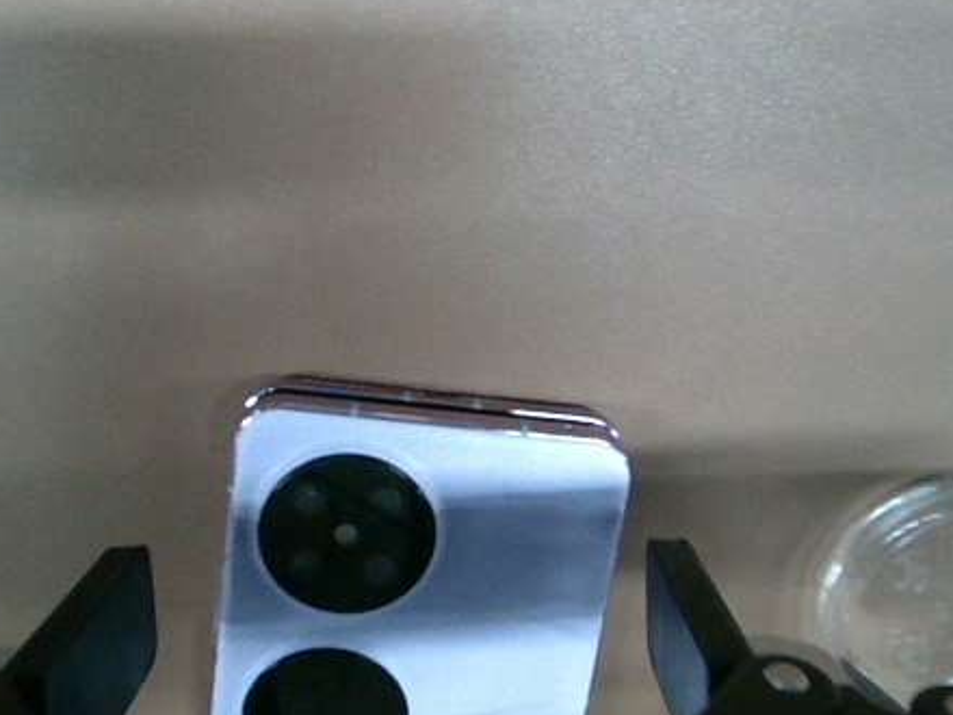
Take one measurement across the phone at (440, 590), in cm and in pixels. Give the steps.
Actual size ≈ 7.5 cm
Edge pixels: (224, 569), (606, 607)
Size in pixels = √((606 - 224)² + (607 - 569)²) = 384 px
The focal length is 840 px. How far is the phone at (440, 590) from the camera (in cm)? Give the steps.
Depth = focal length × actual size / size in pixels = 840 × 7.5 / 384 = 16.4 cm
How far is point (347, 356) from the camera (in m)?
0.17
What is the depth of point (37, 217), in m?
0.16
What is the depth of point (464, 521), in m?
0.16
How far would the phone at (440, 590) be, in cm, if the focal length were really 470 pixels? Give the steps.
Depth = focal length × actual size / size in pixels = 470 × 7.5 / 384 = 9.2 cm
